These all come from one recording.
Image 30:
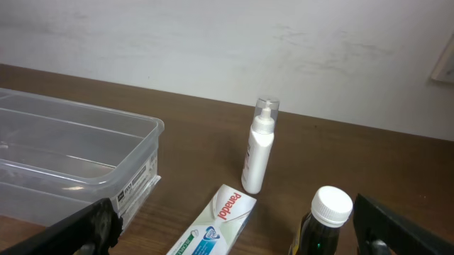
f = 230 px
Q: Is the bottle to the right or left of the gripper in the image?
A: Right
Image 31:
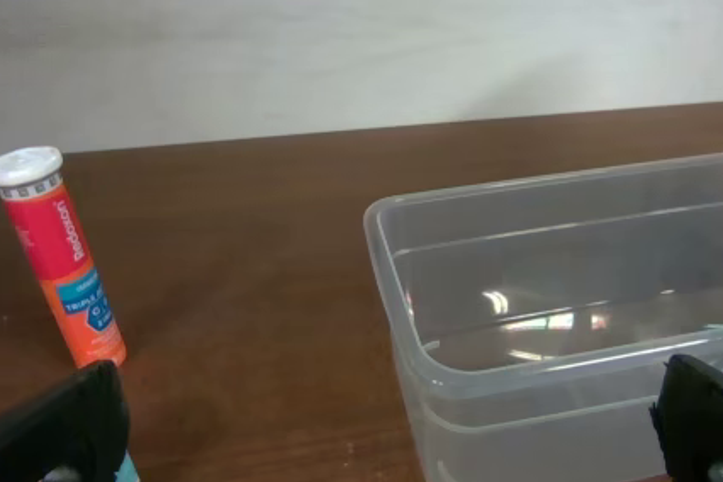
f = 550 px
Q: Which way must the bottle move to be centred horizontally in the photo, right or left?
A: Right
